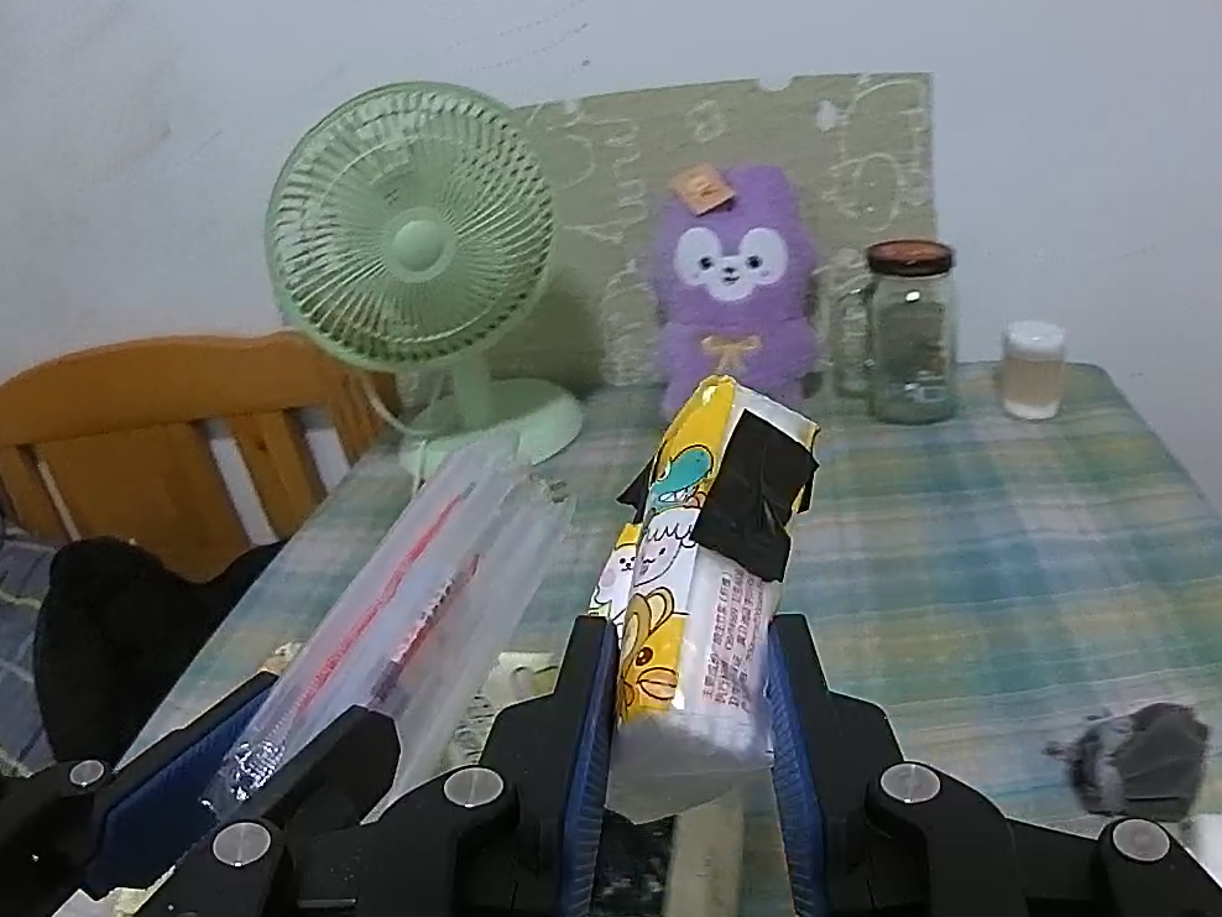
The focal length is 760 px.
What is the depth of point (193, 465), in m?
0.831
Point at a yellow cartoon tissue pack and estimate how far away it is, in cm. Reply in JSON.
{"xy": [689, 587], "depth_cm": 11.1}
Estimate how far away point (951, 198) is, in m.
0.638
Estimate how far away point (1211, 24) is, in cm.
51.4
